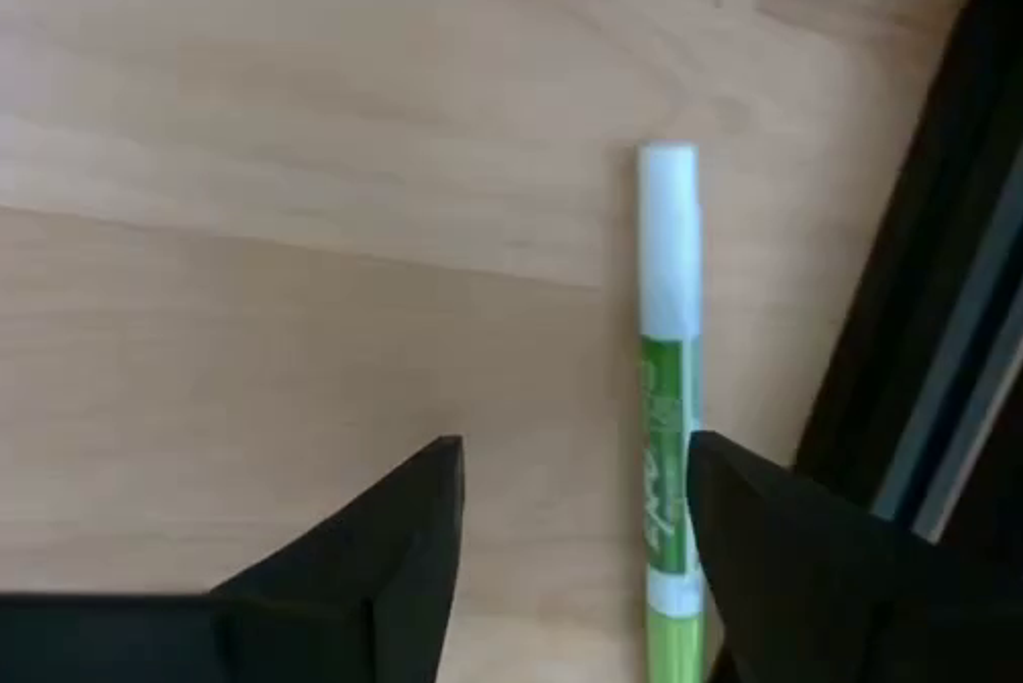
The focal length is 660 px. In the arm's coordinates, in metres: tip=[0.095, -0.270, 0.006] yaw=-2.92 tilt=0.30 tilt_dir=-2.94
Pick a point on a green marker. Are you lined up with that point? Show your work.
Green marker: at (667, 386)
Spot straight below the gripper: (535, 412)
Gap right in the picture ≈ 0.023 m
Gap up in the picture ≈ 0.005 m
Picture right, in the arm's axes = (cos(yaw), sin(yaw)) = (cos(-2.92), sin(-2.92)) = (-0.976, -0.220)
Picture up, in the arm's axes = (-sin(yaw), cos(yaw)) = (0.220, -0.976)
Move = gap right · picture right + gap up · picture up = 0.023 · (-0.976, -0.220) + 0.005 · (0.220, -0.976) = (-0.021, -0.010) m
Goal = tip + move = (0.095, -0.270) + (-0.021, -0.010) = (0.074, -0.280) m
Distance to move = √((-0.021)² + (-0.010)²) = 0.023 m
Lined up (within 0.02 m)? 0.023 ≥ 0.02, so no
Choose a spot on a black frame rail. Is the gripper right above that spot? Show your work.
Black frame rail: at (993, 304)
Spot straight below the gripper: (535, 412)
Gap right in the picture ≈ 0.085 m
Gap up in the picture ≈ 0.019 m
Picture right, in the arm's axes = (cos(yaw), sin(yaw)) = (cos(-2.92), sin(-2.92)) = (-0.976, -0.220)
Picture up, in the arm's axes = (-sin(yaw), cos(yaw)) = (0.220, -0.976)
Move = gap right · picture right + gap up · picture up = 0.085 · (-0.976, -0.220) + 0.019 · (0.220, -0.976) = (-0.079, -0.037) m
Goal = tip + move = (0.095, -0.270) + (-0.079, -0.037) = (0.016, -0.307) m
Distance to move = √((-0.079)² + (-0.037)²) = 0.087 m
Lined up (within 0.02 m)? 0.087 ≥ 0.02, so no
